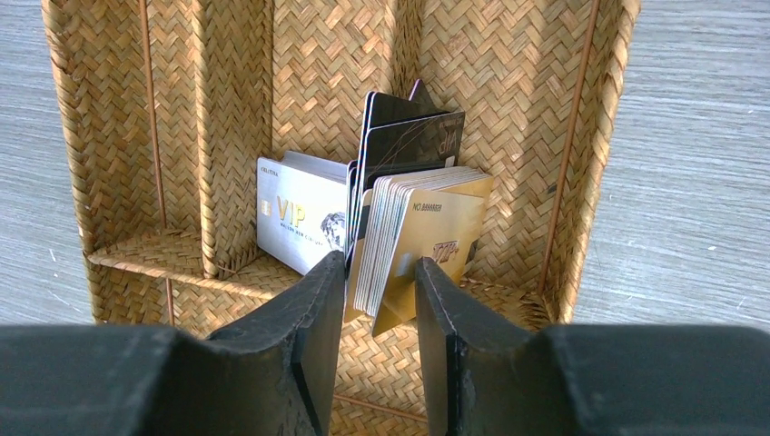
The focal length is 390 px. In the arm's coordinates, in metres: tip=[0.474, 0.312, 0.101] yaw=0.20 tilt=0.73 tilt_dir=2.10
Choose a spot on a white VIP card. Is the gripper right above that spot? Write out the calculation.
White VIP card: at (301, 199)
Spot straight below the gripper: (379, 263)
Gap right in the picture ≈ -0.051 m
Gap up in the picture ≈ 0.017 m
Picture right, in the arm's axes = (cos(yaw), sin(yaw)) = (cos(0.20), sin(0.20)) = (0.980, 0.199)
Picture up, in the arm's axes = (-sin(yaw), cos(yaw)) = (-0.199, 0.980)
Move = gap right * picture right + gap up * picture up = -0.051 * (0.980, 0.199) + 0.017 * (-0.199, 0.980) = (-0.053, 0.007) m
Target = tip + move = (0.474, 0.312) + (-0.053, 0.007) = (0.421, 0.319) m
Length of the move = sqrt((-0.053)^2 + 0.007^2) = 0.053 m
Lined up (within 0.02 m)? 0.053 >= 0.02, so no
